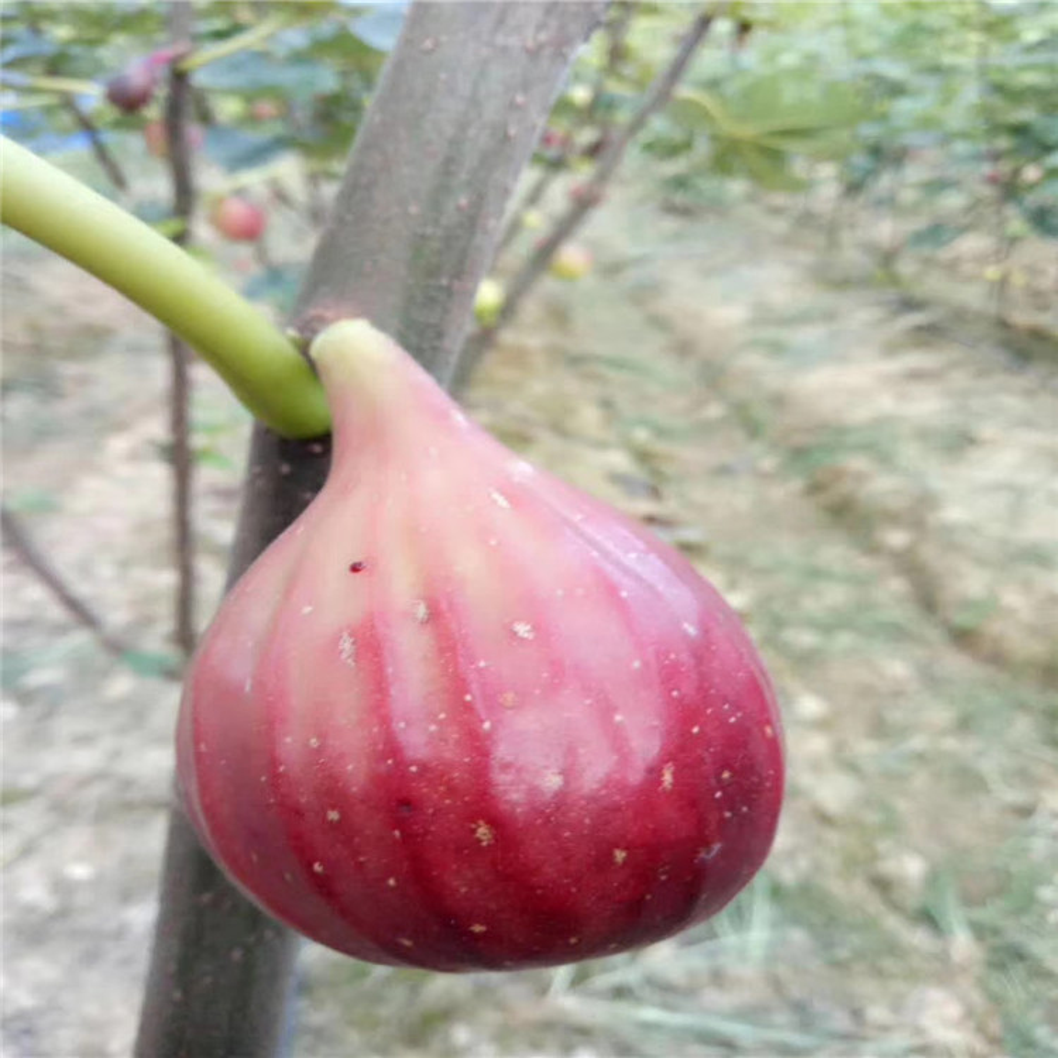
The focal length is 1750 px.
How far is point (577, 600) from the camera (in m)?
0.421
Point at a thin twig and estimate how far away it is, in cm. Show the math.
Pixel: (590, 189)
Opposite edges: (460, 378), (711, 11)
Span in the image = √((711 - 460)² + (378 - 11)²) = 445 px
True span ≈ 24.0 cm
Distance from the camera = focal length × true span / span in the image = 1750 × 24.0 / 445 = 94.4 cm
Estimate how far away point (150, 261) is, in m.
0.430
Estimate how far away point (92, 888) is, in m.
0.845
